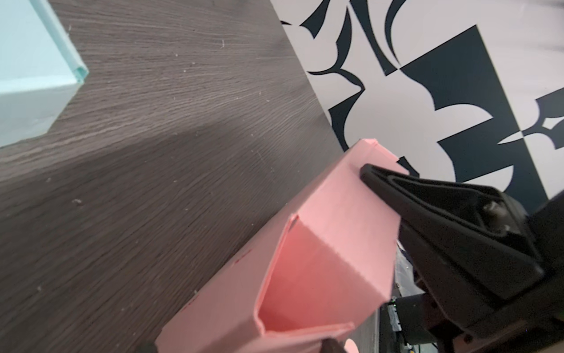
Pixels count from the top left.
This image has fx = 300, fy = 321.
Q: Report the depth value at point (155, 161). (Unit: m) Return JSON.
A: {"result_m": 0.185}
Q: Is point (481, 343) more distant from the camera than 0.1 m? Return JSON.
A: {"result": true}
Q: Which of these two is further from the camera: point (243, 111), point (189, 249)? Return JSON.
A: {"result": "point (243, 111)"}
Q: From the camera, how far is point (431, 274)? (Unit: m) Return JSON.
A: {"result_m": 0.156}
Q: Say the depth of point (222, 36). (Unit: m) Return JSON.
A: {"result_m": 0.352}
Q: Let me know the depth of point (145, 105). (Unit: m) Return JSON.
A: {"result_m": 0.195}
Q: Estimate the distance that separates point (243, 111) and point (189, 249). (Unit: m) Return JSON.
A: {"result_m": 0.182}
